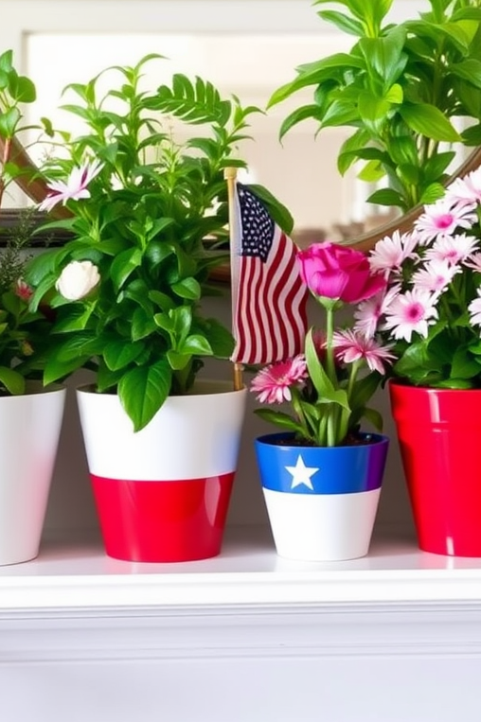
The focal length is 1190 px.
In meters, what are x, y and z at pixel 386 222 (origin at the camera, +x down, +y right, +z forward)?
(-0.13, 0.14, 1.12)

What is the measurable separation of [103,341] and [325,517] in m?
0.23

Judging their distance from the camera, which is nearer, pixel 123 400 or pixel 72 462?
pixel 123 400

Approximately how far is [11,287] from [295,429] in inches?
10.9

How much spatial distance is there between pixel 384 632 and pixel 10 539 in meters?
0.33

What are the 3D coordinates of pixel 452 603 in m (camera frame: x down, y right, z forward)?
(0.19, 0.17, 0.96)

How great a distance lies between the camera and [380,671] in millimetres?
1069

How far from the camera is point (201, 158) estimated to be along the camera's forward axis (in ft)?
3.50

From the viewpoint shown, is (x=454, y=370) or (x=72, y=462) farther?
(x=72, y=462)

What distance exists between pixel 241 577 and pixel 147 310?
0.22 metres

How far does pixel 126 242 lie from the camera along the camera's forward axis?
0.98 meters

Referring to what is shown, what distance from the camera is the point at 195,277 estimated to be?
1.01m

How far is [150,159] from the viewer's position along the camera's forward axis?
3.65ft

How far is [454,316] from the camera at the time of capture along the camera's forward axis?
38.1 inches

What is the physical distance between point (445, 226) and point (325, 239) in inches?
7.1

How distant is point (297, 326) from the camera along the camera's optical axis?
986mm

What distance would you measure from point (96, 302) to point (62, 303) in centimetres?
3

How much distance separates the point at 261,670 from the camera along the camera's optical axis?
106 centimetres

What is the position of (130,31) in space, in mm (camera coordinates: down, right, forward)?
(-308, -103, 1105)

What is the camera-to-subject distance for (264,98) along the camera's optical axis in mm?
1105
